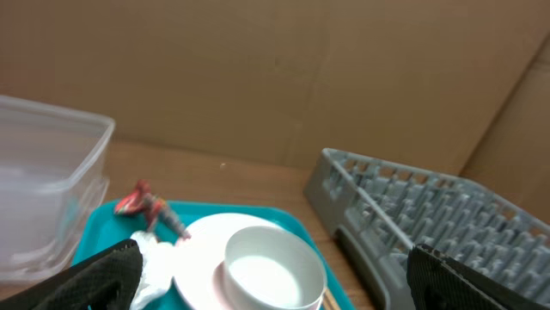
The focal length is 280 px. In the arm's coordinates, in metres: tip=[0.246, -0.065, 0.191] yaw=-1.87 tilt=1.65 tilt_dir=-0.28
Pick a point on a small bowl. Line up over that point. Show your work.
Small bowl: at (273, 268)
Going straight down, the gripper lands: below the picture
Error right in the picture ≈ 0.065 m
Error up in the picture ≈ 0.214 m
Picture right, in the arm's axes = (cos(yaw), sin(yaw)) = (cos(-1.87), sin(-1.87)) = (-0.295, -0.956)
Picture up, in the arm's axes = (-sin(yaw), cos(yaw)) = (0.956, -0.295)
Move = error right · picture right + error up · picture up = 0.065 · (-0.295, -0.956) + 0.214 · (0.956, -0.295) = (0.185, -0.125) m
Target = tip + move = (0.246, -0.065) + (0.185, -0.125) = (0.431, -0.190) m
Length of the move = √(0.185² + (-0.125)²) = 0.223 m
Lined up to begin with (within 0.02 m)? 0.223 ≥ 0.02, so no
